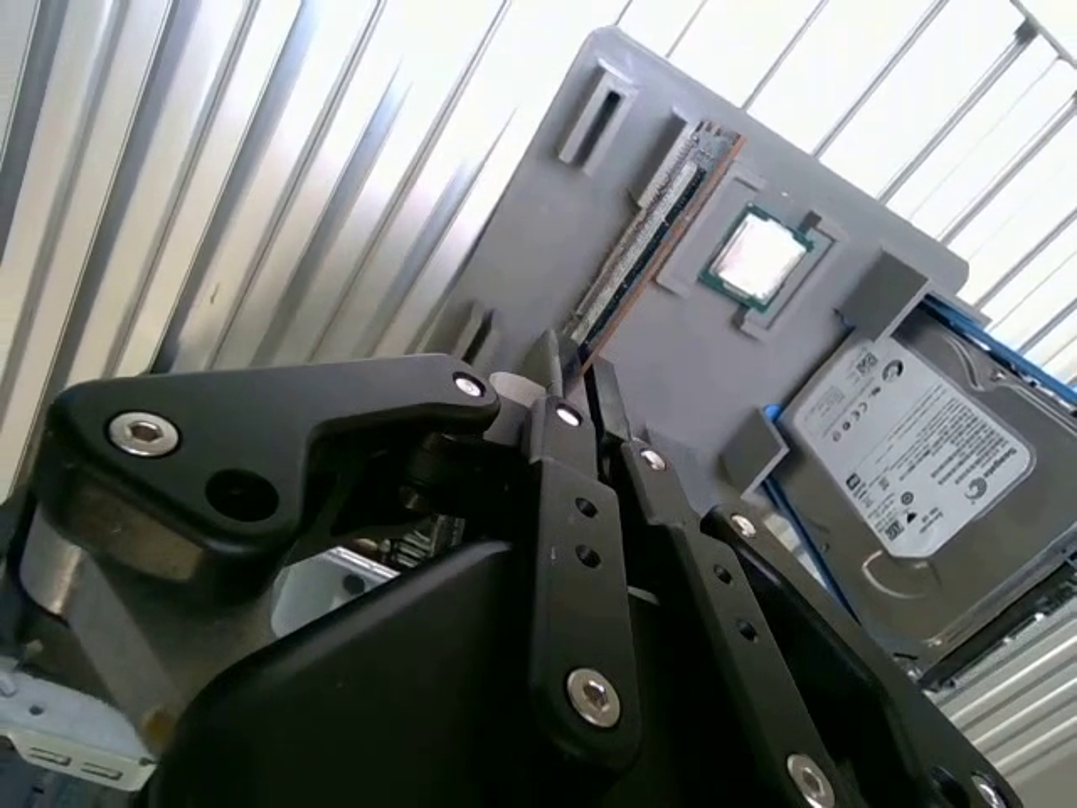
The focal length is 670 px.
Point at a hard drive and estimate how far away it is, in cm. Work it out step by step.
Position in the image: (926, 475)
Opposite edges: (824, 557), (1055, 400)
Size in the image = √((1055 - 824)² + (557 - 400)²) = 279 px
Physical size ≈ 10.0 cm
Distance from the camera = focal length × physical size / size in the image = 670 × 10.0 / 279 = 24.0 cm
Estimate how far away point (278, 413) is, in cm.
8.0
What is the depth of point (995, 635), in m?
0.21
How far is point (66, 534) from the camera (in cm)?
6.4
